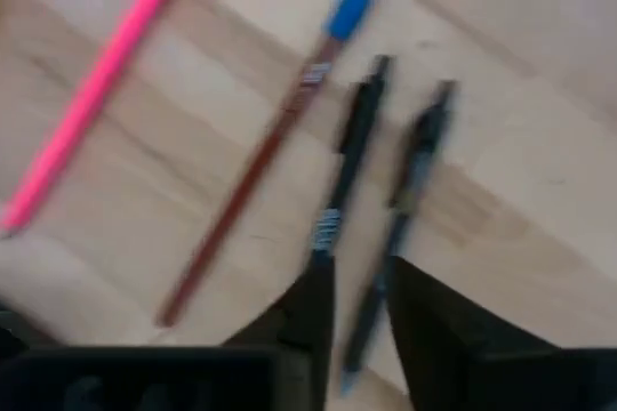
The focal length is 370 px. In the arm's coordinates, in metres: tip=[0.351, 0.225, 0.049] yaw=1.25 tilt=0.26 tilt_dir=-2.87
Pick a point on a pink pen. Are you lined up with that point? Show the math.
Pink pen: at (77, 109)
Going straight down, the gripper lands at: (365, 233)
Error right in the picture ≈ -0.133 m
Error up in the picture ≈ 0.054 m
Picture right, in the arm's axes = (cos(yaw), sin(yaw)) = (cos(1.25), sin(1.25)) = (0.315, 0.949)
Picture up, in the arm's axes = (-sin(yaw), cos(yaw)) = (-0.949, 0.315)
Move = error right × picture right + error up × picture up = -0.133 × (0.315, 0.949) + 0.054 × (-0.949, 0.315) = (-0.093, -0.109) m
Goal = tip + move = (0.351, 0.225) + (-0.093, -0.109) = (0.258, 0.116) m
Length of the move = √((-0.093)² + (-0.109)²) = 0.143 m
Lined up (within 0.02 m)? 0.143 ≥ 0.02, so no
